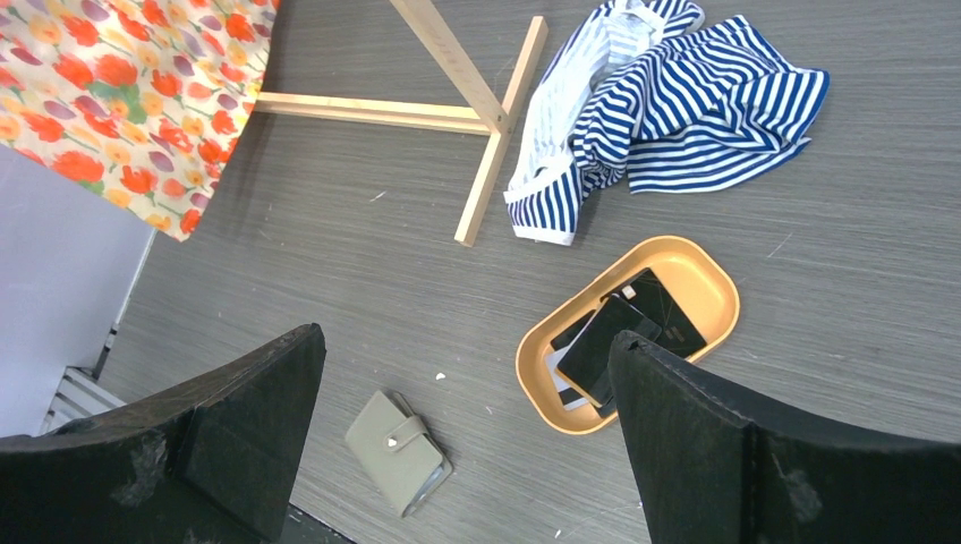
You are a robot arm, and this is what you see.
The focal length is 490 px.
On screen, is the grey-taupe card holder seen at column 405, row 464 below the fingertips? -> yes
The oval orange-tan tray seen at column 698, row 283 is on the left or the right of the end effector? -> right
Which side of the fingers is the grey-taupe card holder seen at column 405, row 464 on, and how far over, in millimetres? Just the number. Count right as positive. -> -66
